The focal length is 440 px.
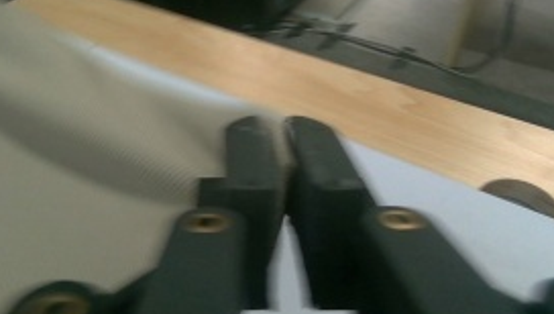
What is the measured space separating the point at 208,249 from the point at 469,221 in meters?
0.221

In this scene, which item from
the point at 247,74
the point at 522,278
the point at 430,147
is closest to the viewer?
the point at 522,278

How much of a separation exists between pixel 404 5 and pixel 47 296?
1.983m

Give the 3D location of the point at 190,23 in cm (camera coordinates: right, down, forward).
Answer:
(-9.0, -13.7, 45.2)

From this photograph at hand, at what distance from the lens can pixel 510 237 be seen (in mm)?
245

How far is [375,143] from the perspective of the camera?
0.326m

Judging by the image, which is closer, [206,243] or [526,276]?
[206,243]

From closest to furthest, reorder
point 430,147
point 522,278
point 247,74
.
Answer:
point 522,278 → point 430,147 → point 247,74

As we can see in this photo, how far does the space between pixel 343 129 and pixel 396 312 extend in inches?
10.93

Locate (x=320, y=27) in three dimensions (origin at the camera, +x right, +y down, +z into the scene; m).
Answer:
(0.166, -0.502, 1.746)

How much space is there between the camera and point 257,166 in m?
0.091

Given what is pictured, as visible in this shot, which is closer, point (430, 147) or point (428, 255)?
point (428, 255)

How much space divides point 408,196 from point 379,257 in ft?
0.669

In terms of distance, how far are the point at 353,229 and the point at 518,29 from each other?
188.9 cm

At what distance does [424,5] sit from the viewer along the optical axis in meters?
1.849

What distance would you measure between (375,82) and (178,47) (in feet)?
0.611

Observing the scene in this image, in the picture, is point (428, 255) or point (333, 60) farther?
point (333, 60)

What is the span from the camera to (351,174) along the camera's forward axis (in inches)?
3.47

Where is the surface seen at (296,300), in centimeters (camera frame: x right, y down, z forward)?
(0.9, 7.0, 21.7)

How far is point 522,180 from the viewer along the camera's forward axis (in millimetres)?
300

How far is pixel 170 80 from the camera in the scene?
35.4 cm

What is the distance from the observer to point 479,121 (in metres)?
0.341

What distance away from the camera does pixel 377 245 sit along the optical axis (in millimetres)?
71
